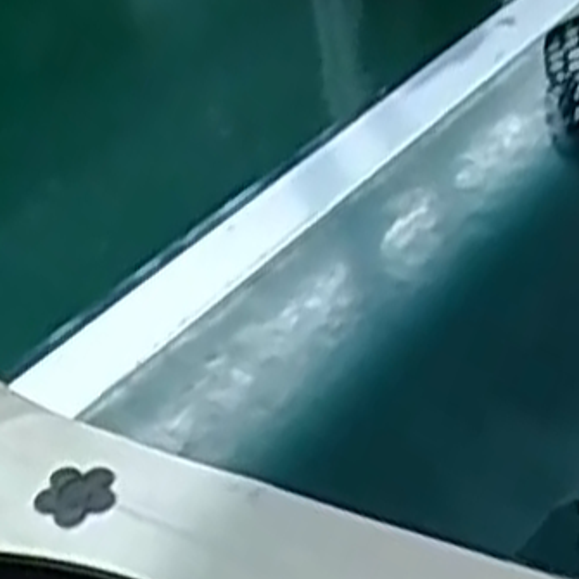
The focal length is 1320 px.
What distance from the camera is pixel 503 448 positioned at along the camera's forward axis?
1.454ft

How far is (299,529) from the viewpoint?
41.5 cm

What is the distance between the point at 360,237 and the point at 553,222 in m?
0.083

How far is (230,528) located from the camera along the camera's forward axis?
1.372 ft

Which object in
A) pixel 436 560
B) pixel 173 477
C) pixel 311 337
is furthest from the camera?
pixel 311 337

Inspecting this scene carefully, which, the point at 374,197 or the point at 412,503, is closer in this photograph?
the point at 412,503

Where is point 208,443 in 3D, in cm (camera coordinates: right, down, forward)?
(-2.8, 5.4, 46.2)

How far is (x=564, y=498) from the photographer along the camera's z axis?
0.417 metres

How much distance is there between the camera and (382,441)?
453mm

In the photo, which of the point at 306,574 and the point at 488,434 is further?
the point at 488,434

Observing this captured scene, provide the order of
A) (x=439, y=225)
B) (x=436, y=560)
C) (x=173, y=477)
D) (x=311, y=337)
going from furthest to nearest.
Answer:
(x=439, y=225) > (x=311, y=337) > (x=173, y=477) > (x=436, y=560)

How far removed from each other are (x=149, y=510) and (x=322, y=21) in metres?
0.671

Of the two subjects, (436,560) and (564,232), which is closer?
(436,560)

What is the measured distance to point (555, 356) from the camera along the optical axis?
1.587 ft

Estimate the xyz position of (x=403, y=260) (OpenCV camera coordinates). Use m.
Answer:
(0.047, -0.012, 0.545)

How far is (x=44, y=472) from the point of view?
0.454 m

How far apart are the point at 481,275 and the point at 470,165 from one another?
0.109m

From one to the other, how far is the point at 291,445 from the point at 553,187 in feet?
0.664

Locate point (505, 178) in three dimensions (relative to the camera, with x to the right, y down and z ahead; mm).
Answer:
(99, -51, 599)

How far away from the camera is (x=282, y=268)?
1.831ft

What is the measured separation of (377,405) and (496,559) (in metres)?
0.093

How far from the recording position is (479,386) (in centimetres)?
47.7

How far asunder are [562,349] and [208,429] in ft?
0.442
